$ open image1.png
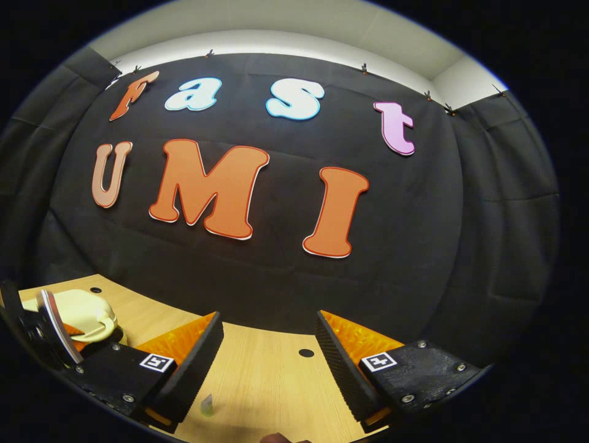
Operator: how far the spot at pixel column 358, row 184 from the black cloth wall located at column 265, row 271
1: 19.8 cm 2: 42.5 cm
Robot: 2
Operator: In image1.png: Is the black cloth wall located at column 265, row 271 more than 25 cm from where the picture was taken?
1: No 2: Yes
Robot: 2
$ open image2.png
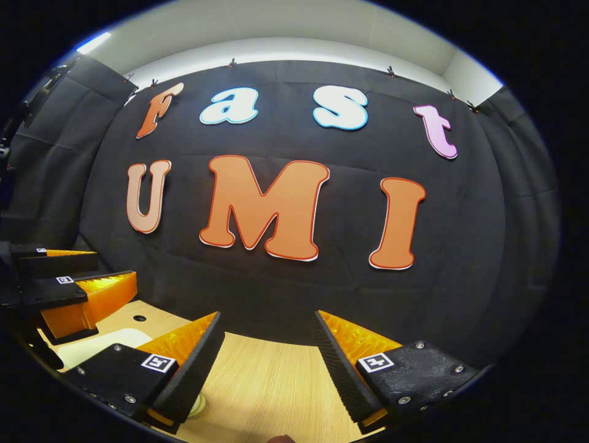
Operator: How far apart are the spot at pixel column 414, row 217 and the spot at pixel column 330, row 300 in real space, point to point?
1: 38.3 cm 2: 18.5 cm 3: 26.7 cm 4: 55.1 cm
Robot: 1
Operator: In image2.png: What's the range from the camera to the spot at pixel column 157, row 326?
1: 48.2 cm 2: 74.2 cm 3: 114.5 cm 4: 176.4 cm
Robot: 1
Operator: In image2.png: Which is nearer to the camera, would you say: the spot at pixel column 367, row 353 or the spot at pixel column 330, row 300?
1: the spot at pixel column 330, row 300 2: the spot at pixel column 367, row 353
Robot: 2
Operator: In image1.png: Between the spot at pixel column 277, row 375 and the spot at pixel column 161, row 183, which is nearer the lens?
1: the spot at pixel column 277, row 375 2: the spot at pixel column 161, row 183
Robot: 1
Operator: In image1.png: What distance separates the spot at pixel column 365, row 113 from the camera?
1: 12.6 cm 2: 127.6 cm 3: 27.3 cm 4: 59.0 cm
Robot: 4
